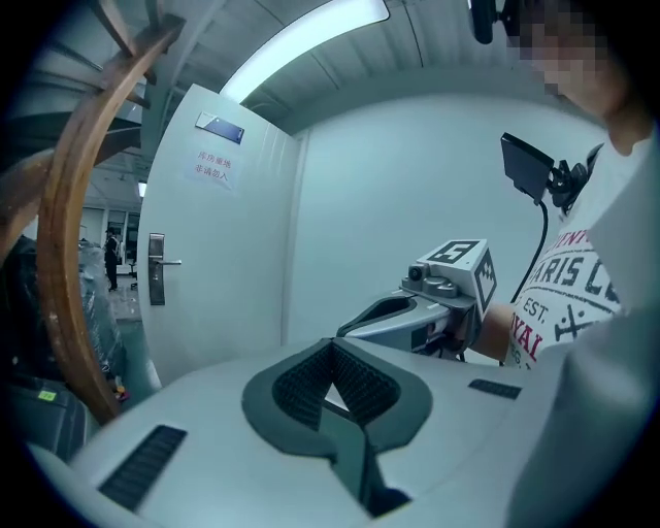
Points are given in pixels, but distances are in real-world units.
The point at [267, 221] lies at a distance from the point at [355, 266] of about 64.8 cm.
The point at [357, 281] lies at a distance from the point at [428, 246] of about 40.9 cm.
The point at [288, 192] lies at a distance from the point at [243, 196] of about 34.7 cm.
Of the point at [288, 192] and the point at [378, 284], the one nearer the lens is the point at [378, 284].
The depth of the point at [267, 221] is 98.0 cm.
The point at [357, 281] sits 85.7 cm from the camera.
